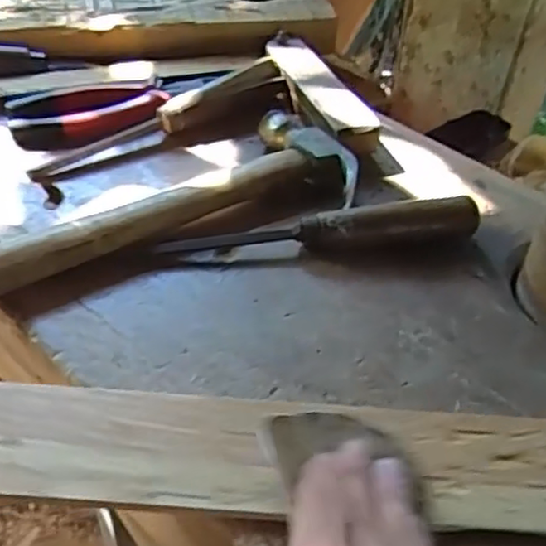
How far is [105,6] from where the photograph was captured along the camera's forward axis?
662 millimetres

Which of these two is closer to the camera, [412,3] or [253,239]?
[253,239]

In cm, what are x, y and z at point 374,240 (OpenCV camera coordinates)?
(6.8, -2.2, 44.6)

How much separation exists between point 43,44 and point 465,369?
1.584ft

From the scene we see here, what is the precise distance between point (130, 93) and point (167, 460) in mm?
362

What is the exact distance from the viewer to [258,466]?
12.54 inches

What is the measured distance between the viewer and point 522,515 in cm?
30.6

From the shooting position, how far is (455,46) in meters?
0.787

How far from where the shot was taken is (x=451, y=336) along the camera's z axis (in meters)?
0.397

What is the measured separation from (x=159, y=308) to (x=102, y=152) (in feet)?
0.582

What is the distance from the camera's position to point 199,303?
411mm

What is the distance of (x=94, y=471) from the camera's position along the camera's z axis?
309 millimetres

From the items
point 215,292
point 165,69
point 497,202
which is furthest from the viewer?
point 165,69

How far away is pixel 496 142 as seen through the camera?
0.742m

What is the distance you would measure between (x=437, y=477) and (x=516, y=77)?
57.1 centimetres

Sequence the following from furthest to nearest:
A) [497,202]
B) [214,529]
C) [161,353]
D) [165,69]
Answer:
1. [165,69]
2. [497,202]
3. [161,353]
4. [214,529]

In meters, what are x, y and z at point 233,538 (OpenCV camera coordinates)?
(-0.018, 0.121, 0.300)

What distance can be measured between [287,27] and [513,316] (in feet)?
1.256

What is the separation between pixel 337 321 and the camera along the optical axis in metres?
0.404

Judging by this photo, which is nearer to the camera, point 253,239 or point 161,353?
point 161,353

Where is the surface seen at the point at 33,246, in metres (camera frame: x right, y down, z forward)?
(-0.146, -0.016, 0.406)

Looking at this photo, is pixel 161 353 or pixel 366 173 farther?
pixel 366 173

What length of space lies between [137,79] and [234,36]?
0.362 feet
